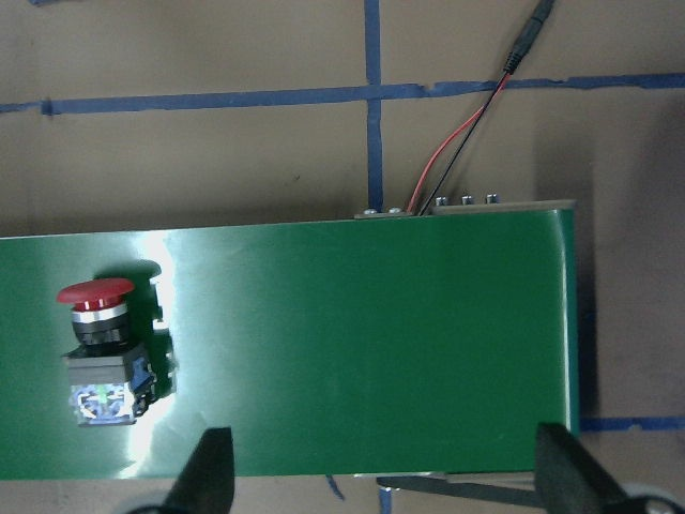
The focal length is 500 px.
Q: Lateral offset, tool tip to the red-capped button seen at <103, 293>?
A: 0.148 m to the left
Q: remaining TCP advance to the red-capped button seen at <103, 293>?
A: 0.123 m
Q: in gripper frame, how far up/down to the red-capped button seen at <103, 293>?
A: 0.023 m up
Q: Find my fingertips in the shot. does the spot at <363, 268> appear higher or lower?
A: higher
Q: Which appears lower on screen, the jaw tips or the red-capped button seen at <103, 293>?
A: the jaw tips
